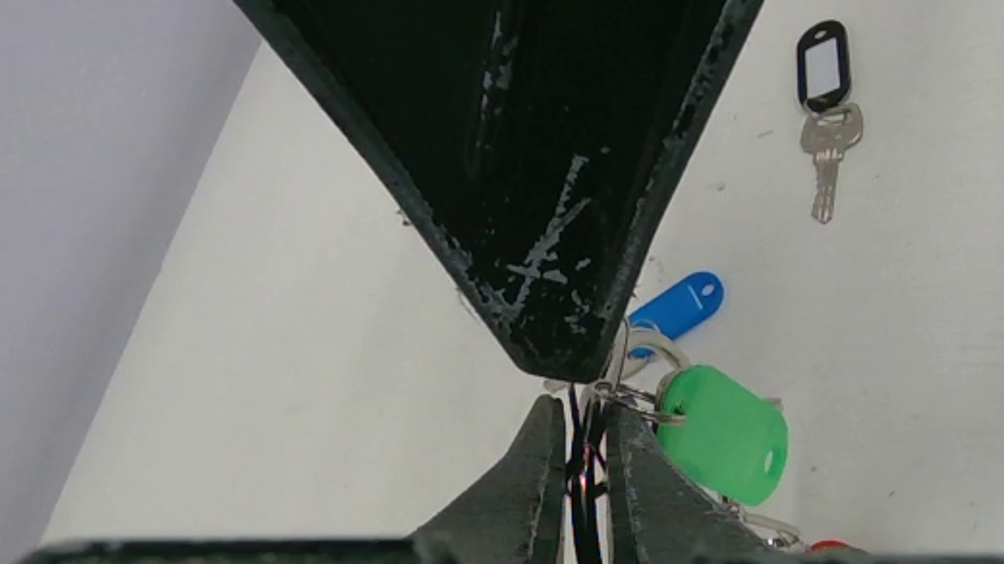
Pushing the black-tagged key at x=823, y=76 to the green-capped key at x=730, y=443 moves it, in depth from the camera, closer
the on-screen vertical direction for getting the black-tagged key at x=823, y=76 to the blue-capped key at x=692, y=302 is down
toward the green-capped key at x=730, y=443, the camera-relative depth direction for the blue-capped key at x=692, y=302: closer
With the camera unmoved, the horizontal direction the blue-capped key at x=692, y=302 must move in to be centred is left.
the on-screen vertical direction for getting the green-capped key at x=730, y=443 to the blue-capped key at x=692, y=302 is up
